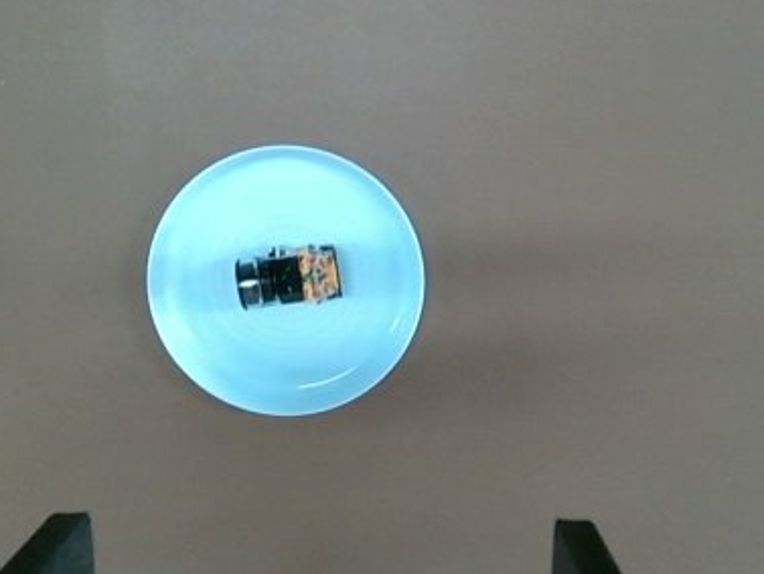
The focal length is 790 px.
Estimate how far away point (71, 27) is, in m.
0.51
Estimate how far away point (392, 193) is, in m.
0.54
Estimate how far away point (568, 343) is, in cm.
55.9
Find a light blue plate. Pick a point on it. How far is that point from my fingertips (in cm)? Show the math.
Where the fingertips would meet: pixel (330, 538), depth ≈ 16.4 cm
Light blue plate: pixel (280, 360), depth ≈ 54.6 cm
Forward = object depth − fingertip depth = 54.6 − 16.4 = 38.2 cm
Right of the fingertips ≈ -6.0 cm
Down from the fingertips ≈ 1.5 cm
Distance = √(forward² + right² + down²) = √(38.2² + (-6.0)² + 1.5²) = 38.7 cm
